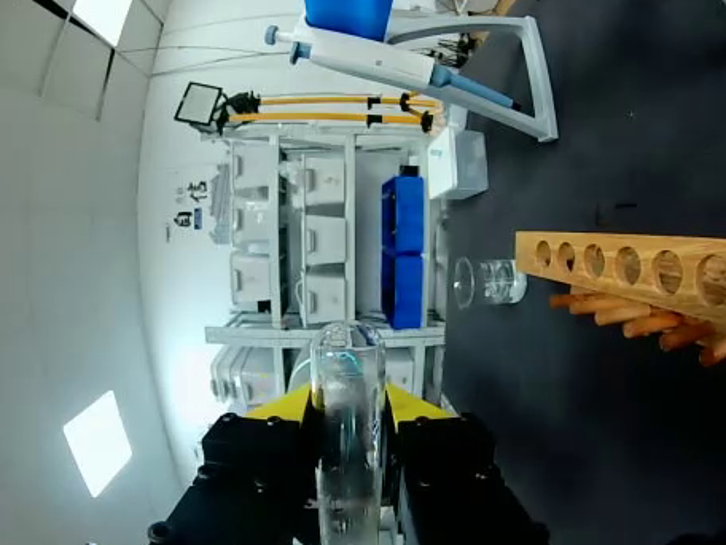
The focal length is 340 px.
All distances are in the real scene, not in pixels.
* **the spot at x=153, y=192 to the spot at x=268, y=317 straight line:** 139cm
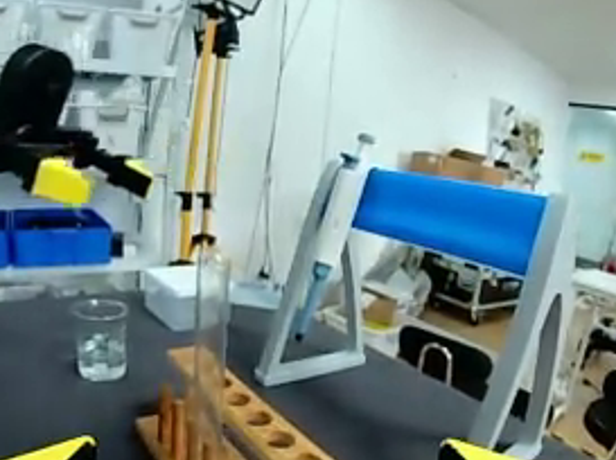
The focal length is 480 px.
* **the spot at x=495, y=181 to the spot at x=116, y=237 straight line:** 319cm
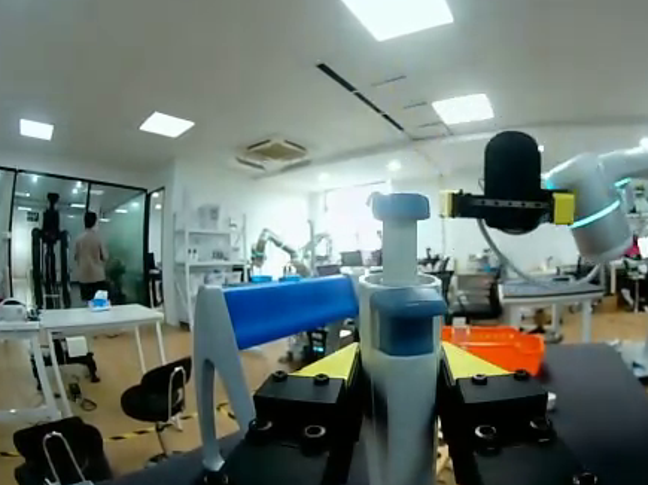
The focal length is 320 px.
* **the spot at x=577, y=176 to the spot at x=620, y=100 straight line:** 367cm
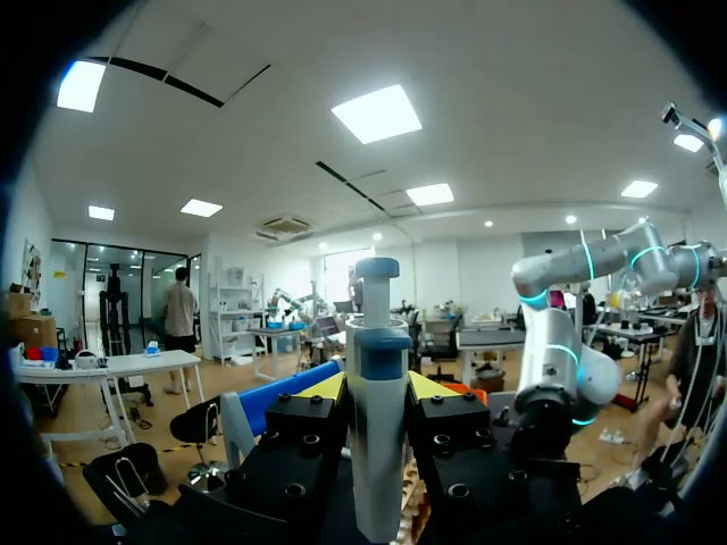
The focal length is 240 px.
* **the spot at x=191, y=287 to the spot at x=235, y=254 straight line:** 163cm
